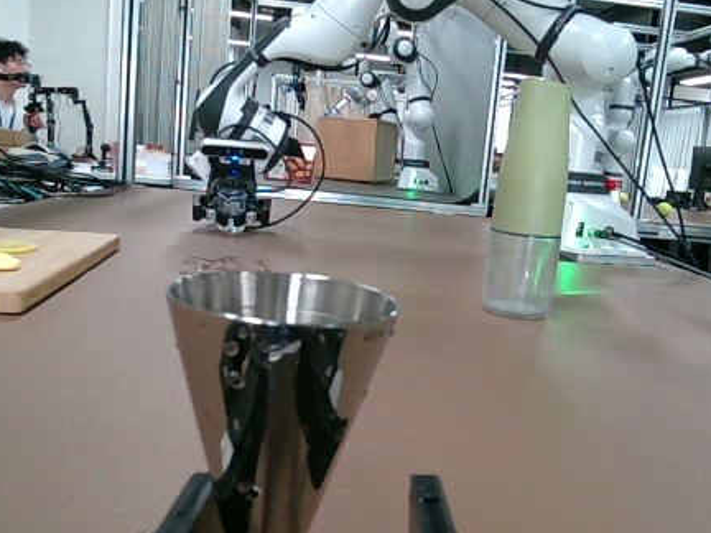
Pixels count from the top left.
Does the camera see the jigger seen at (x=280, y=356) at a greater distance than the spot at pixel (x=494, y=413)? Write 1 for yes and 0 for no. 0
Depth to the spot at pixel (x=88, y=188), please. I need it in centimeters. about 163.7 cm
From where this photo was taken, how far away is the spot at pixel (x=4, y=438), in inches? about 11.6 in
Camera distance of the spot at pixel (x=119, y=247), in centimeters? about 80.9 cm
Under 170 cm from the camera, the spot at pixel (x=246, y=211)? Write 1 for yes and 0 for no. 1
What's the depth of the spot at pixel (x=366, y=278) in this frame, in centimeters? about 77.4 cm
